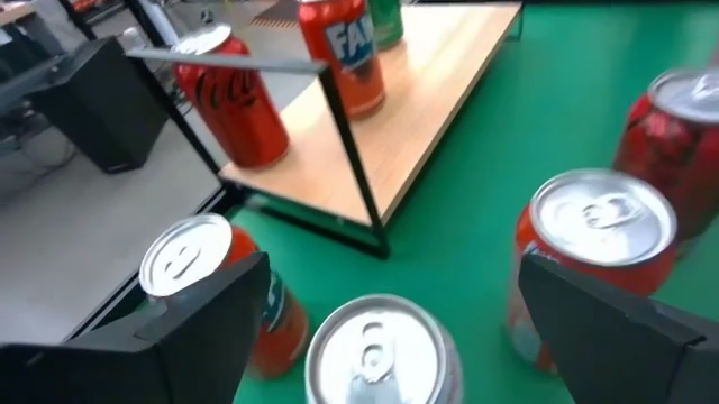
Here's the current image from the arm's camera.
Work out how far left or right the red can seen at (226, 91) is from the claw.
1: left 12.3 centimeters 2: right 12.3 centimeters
1: left 12.3 centimeters
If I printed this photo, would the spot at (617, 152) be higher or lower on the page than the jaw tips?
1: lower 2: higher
2: higher
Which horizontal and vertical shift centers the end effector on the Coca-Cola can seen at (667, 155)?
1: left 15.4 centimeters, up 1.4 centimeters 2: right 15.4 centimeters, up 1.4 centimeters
2: right 15.4 centimeters, up 1.4 centimeters
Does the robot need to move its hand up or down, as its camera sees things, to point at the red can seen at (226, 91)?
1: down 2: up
2: up
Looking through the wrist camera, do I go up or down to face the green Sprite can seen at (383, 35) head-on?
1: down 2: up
2: up
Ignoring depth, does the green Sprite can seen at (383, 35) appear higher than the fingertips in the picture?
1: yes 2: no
1: yes
